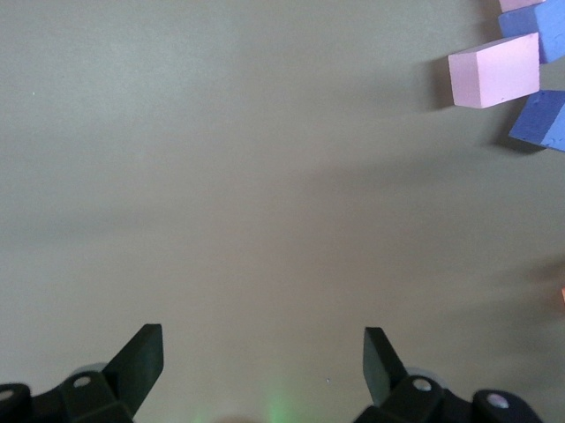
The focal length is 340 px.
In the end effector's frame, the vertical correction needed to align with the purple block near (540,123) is 15.0 cm up.
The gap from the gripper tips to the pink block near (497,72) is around 37.6 cm.
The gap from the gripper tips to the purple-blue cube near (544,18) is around 42.2 cm.
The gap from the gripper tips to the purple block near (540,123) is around 42.9 cm.
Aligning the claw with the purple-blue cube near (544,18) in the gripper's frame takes 27.4 cm right and 24.7 cm up.
